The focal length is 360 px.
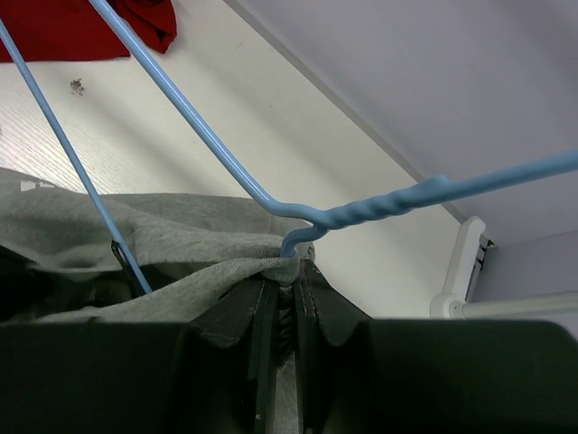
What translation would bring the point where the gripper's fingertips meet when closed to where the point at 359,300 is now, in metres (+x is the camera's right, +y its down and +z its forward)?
(0.102, 0.096, 0.342)

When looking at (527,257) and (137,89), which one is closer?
(137,89)

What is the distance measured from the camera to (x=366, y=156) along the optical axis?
571 mm

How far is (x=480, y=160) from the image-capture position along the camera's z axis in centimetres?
55.5

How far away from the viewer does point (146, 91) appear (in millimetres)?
434

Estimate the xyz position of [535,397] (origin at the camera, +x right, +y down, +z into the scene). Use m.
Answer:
(0.020, 0.015, 0.028)

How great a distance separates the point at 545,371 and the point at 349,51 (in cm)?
56.0

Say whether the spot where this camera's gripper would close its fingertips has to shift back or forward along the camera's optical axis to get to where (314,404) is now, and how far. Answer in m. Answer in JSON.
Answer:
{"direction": "back", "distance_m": 0.084}

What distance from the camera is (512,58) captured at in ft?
1.41

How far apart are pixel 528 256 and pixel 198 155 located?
572mm

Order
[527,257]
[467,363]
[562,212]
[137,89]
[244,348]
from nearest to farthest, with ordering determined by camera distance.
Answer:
[467,363], [244,348], [137,89], [562,212], [527,257]

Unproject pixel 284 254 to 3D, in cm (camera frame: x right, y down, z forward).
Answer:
(0.0, 1.2, 11.2)

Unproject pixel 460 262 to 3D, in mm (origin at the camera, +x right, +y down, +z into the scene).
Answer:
(283, 76, 575)

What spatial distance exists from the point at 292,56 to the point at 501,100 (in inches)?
12.15

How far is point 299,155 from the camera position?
511mm

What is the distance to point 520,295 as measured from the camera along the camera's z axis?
0.57 m

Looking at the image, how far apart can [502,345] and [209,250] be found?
11.3cm

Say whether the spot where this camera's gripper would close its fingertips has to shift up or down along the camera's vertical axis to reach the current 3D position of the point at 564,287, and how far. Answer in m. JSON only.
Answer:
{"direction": "down", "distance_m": 0.086}

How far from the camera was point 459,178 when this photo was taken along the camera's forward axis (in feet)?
1.96

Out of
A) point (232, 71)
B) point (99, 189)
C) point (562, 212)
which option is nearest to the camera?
point (99, 189)

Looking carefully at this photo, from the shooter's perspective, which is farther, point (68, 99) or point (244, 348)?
point (68, 99)

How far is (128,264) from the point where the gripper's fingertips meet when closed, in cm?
8.5

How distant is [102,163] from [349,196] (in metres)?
0.33

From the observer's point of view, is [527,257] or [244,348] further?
[527,257]

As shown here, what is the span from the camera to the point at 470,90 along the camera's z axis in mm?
481

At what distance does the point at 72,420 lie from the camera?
28 mm

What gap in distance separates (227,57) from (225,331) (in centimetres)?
49.9
